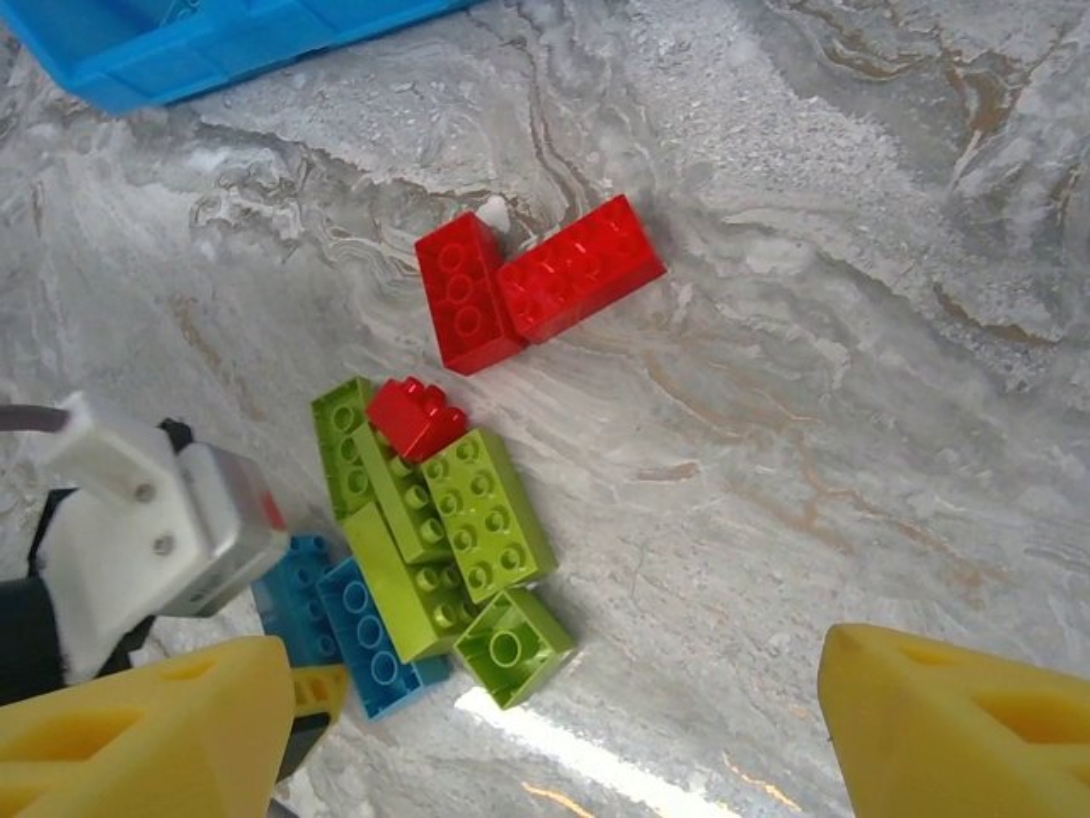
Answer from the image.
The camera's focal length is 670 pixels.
Scanning the image column by column from left to right, which do you reach first, the small red studded plastic brick @ (411, 413) or the red lego @ (600, 259)? The small red studded plastic brick.
To slide the small red studded plastic brick @ (411, 413) horizontally in the image until it touches the red lego @ (600, 259), which way does the small red studded plastic brick @ (411, 413) move, left or right? Right.
Pushing it toward the image centre, which direction does the bright blue rectangular plastic tray @ (126, 55) go: right or left? Right.
If the bright blue rectangular plastic tray @ (126, 55) were pushed to the left in the image, would it end up nearer the photo's centre? No.
